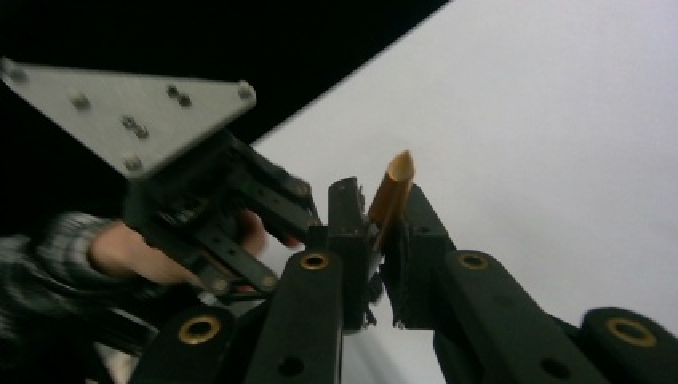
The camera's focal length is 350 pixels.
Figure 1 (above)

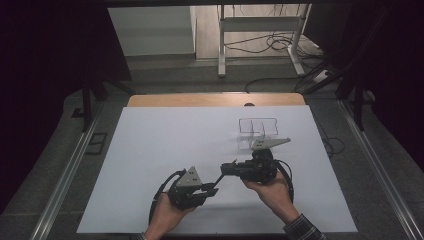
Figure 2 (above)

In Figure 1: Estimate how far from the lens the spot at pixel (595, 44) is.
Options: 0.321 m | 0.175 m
0.321 m
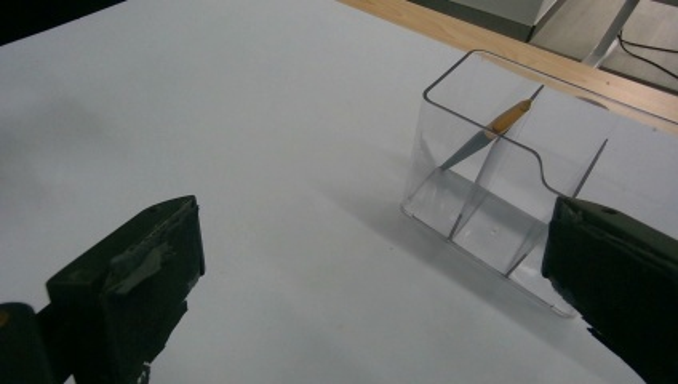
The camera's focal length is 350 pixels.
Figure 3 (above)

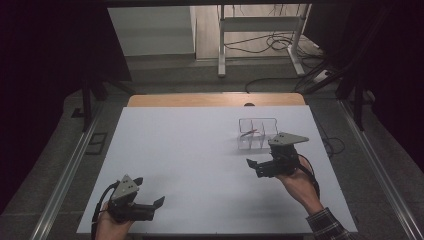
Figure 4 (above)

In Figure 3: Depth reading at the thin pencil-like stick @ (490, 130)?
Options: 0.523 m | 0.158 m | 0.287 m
0.158 m
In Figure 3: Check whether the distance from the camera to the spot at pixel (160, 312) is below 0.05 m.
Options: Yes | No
No
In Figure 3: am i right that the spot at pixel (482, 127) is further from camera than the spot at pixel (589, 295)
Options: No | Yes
Yes
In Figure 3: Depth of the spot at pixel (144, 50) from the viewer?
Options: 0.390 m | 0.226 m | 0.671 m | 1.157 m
0.390 m
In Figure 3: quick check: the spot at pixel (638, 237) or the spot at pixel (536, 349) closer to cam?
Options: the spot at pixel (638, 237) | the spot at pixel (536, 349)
the spot at pixel (638, 237)
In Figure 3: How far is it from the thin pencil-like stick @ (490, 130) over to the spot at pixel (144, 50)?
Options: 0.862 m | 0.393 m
0.393 m
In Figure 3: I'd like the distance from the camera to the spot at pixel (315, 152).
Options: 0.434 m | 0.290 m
0.290 m
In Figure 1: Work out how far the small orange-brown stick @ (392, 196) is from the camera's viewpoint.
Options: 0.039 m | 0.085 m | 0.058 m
0.085 m
